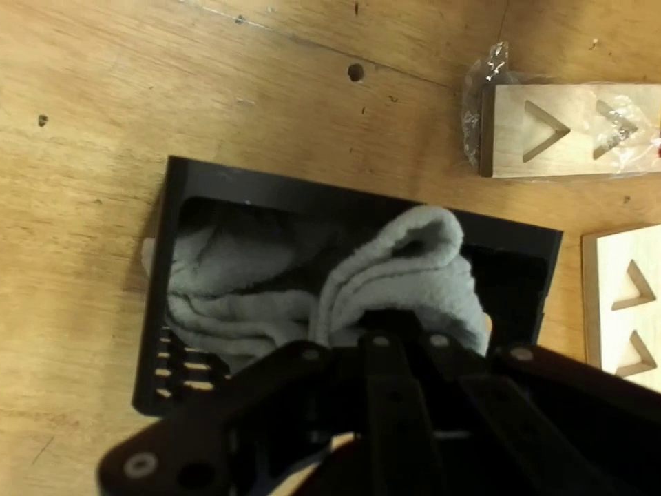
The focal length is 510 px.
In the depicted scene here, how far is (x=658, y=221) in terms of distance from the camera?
36.4 cm

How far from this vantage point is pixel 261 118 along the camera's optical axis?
275mm

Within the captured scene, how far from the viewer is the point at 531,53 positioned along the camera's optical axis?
31.7cm

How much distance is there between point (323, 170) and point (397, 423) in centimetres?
21.3

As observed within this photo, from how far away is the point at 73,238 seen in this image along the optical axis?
255 millimetres

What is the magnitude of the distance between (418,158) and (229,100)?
0.12 meters

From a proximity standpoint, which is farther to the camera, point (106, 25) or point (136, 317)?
point (136, 317)

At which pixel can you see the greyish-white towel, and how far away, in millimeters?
[405, 289], 150 millimeters

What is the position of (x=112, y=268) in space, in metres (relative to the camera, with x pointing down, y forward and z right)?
(0.011, 0.263, -0.117)

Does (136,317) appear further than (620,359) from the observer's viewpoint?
No

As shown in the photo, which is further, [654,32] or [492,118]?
[654,32]

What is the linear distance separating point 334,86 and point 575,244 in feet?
0.63

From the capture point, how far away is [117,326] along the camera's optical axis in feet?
0.88

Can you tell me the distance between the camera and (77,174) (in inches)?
9.89

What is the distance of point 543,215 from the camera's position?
0.34 meters

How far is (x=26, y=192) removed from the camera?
0.804 feet

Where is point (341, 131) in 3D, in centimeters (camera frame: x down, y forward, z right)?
(-6.6, 28.9, 0.6)

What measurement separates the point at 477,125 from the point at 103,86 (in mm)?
209
